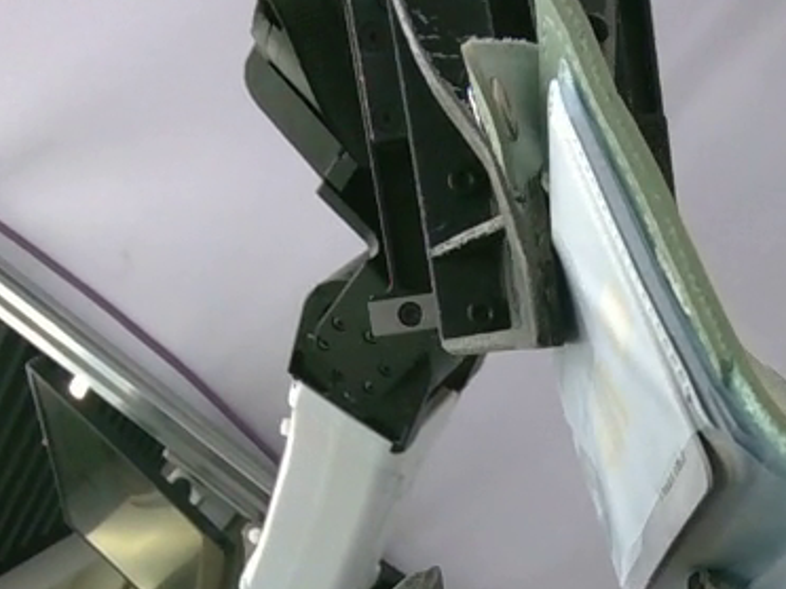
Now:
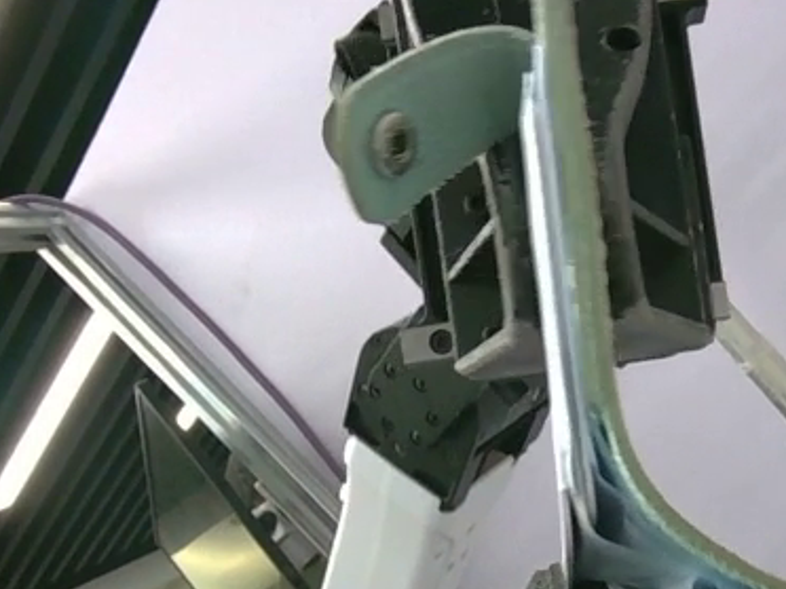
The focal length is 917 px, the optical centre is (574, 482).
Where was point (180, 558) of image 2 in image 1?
[95, 536]
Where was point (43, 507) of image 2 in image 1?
out of view
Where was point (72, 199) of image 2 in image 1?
out of view
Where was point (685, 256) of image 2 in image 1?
moved
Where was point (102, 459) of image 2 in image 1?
out of view
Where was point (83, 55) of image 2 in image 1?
out of view
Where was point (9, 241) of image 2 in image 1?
out of view
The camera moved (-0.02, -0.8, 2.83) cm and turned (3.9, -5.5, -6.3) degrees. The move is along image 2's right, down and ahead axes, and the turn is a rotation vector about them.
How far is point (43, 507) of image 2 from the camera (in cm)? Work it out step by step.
Match in image 1: out of view, so can't triangulate
Estimated depth ≈ 371.5 cm
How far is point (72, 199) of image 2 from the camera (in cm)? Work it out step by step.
Match in image 1: out of view, so can't triangulate
Estimated depth ≈ 83.3 cm
